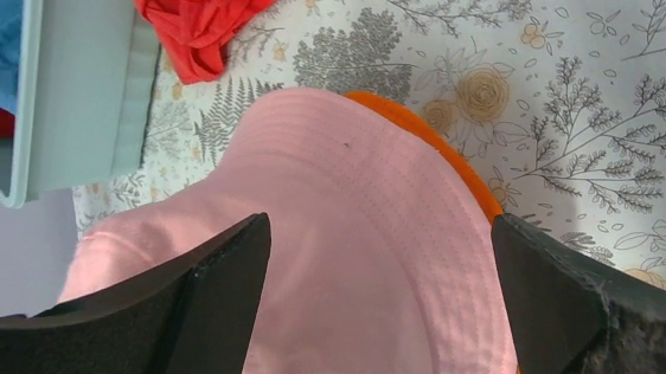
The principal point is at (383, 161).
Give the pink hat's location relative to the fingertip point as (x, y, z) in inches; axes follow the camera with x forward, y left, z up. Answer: (1.5, 0.0, -2.1)
